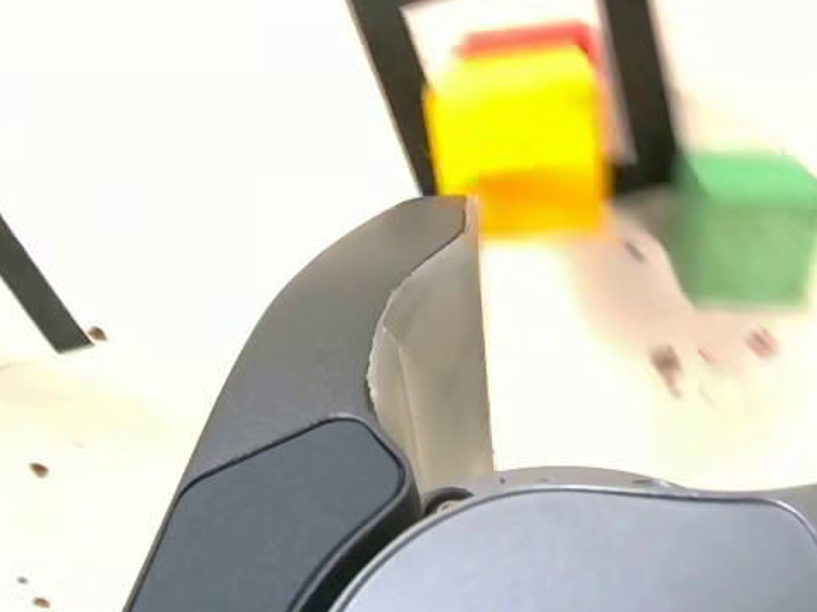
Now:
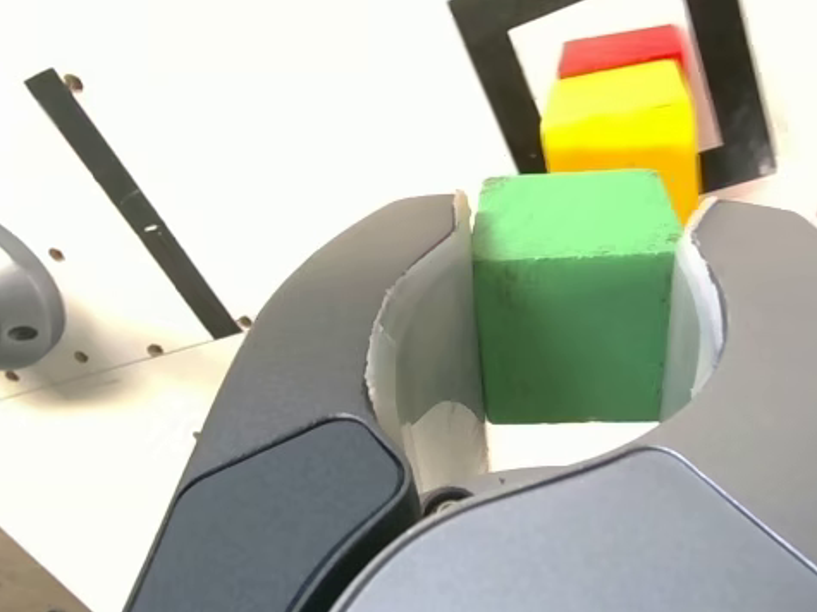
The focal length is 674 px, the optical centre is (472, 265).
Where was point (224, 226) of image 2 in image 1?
[72, 220]
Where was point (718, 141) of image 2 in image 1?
[630, 147]
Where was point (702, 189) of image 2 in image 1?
[613, 195]
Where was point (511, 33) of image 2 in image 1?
[405, 11]
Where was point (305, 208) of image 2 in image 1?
[168, 204]
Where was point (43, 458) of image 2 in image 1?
out of view
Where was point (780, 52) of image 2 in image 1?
[692, 57]
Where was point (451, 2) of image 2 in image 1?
out of view
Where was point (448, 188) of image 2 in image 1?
[333, 187]
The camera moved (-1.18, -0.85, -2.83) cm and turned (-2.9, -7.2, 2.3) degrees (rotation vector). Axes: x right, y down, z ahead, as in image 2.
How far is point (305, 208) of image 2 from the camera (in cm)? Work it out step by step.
In image 1: (168, 204)
Lens distortion: small
With the camera's turn undone = (168, 204) rotated by (2.9, 7.2, -2.3) degrees = (261, 183)
Shift in x = 261 - 305 = -44 px
Pixels from centre = 261 - 472 = -211 px
Depth = (focal length × move right - pixels from centre × move ahead) / shift = (674 × (-1.18) - (-211) × (-2.83)) / (-44) = (-795.32 - 597.13) / (-44) = -1392.45 / (-44) = 31.6 cm
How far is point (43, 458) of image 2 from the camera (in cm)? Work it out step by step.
In image 1: out of view, so can't triangulate
Depth ≈ 44.4 cm
